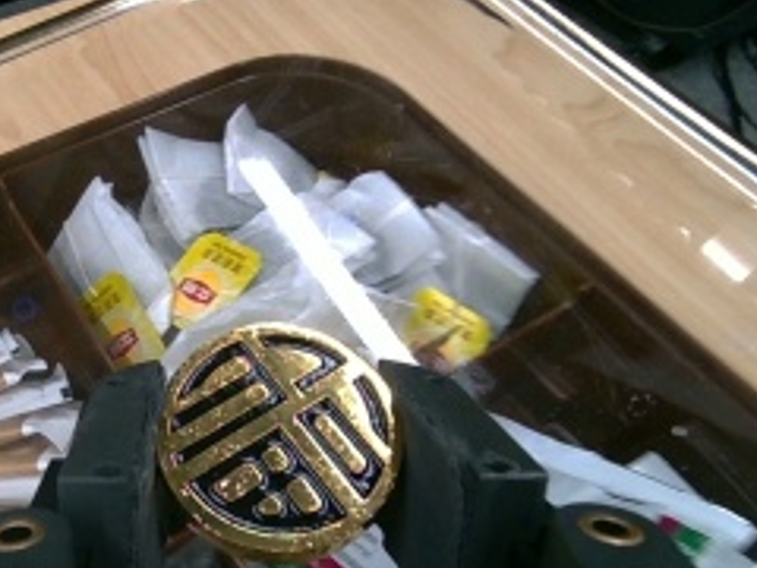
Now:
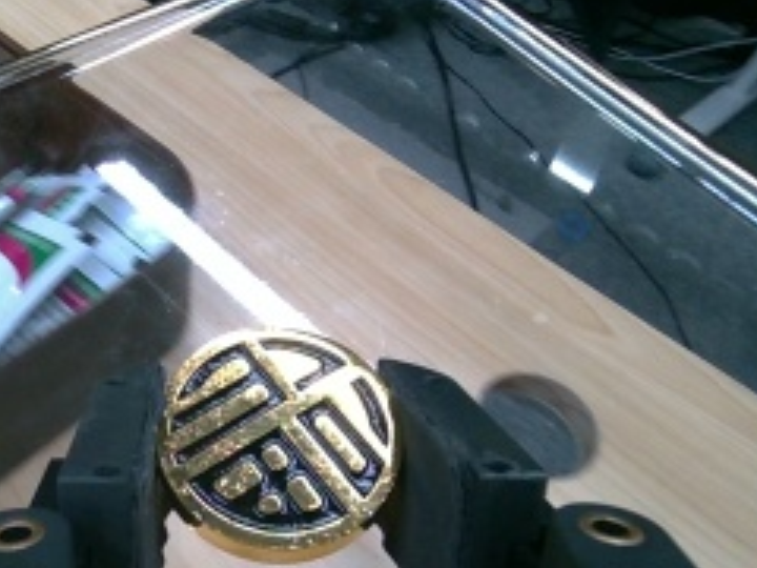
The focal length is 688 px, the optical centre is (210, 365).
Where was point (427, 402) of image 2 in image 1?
on the gripper
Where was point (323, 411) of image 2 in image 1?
moved
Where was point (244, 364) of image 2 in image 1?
moved
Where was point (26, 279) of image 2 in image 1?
out of view
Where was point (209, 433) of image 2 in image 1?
moved
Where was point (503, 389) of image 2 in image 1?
out of view
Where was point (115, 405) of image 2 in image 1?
on the gripper
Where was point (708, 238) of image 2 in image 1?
out of view
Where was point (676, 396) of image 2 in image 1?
out of view
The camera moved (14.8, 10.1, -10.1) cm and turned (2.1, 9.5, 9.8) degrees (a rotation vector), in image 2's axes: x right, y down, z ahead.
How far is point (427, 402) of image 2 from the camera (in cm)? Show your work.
Match in image 1: it moves with the camera, so can't triangulate
Depth ≈ 8.9 cm
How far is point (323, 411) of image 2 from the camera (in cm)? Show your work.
Match in image 1: it moved, so can't triangulate
Depth ≈ 9.4 cm
